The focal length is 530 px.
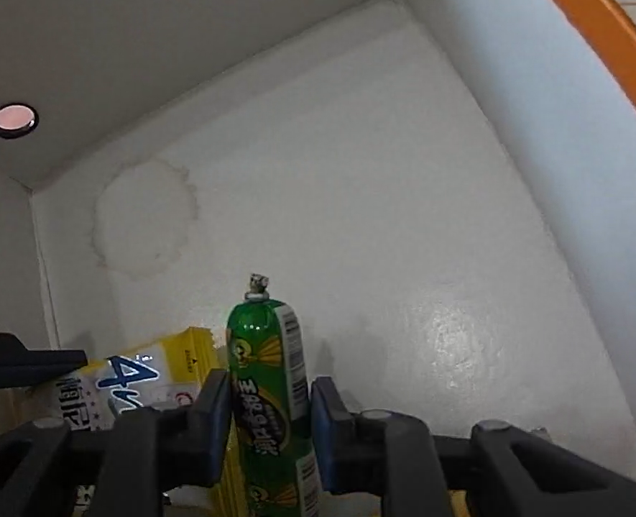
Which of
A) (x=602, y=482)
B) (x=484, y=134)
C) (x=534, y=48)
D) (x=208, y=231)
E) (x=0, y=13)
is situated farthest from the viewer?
(x=208, y=231)

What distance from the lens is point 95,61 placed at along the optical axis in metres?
0.20

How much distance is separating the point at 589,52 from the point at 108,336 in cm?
20.4

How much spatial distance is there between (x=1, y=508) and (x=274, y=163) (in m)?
0.18

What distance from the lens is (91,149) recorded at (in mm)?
242

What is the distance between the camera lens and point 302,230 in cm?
20.6

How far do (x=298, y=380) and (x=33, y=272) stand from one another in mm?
160

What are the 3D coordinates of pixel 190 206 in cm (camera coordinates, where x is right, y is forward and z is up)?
(-5.3, 22.2, 2.2)

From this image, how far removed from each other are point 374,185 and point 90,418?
131 mm

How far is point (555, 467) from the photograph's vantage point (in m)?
0.07

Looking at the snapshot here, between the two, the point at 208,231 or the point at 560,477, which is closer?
the point at 560,477

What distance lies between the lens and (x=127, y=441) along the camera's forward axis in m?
0.08

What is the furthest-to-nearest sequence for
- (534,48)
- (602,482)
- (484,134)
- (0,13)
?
(484,134) → (0,13) → (534,48) → (602,482)

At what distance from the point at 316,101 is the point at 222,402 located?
0.14 m

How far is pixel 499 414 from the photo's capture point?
17.0 centimetres

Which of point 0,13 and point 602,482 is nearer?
point 602,482

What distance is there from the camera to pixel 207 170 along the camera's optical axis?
22.4 centimetres

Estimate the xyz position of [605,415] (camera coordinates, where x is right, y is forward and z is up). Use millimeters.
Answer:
(99, 160, -53)

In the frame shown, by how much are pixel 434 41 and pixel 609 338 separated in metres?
0.14

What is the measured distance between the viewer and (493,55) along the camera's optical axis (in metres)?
0.15

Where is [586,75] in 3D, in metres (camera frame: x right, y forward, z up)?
(0.059, 0.102, 0.039)

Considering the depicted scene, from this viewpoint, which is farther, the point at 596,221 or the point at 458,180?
the point at 458,180

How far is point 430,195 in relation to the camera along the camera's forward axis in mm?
196
